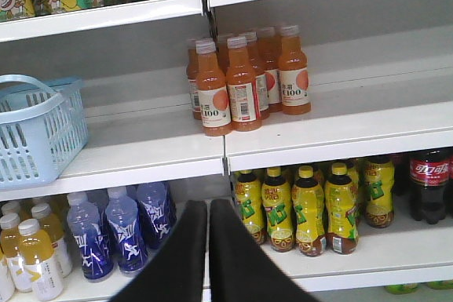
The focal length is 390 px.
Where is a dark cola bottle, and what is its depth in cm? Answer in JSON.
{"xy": [428, 163], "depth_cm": 86.2}
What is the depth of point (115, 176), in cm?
74.8
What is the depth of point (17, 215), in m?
0.881
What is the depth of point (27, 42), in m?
1.020
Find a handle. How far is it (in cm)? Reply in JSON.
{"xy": [24, 80], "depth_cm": 67.2}
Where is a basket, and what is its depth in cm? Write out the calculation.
Position in the image: (20, 135)
Edges: (14, 74), (28, 187)
Size in the image = √((28 − 14)² + (187 − 74)²) = 114 px
True size ≈ 20.8 cm
Distance from the camera = focal length × true size / size in the image = 390 × 20.8 / 114 = 71.2 cm
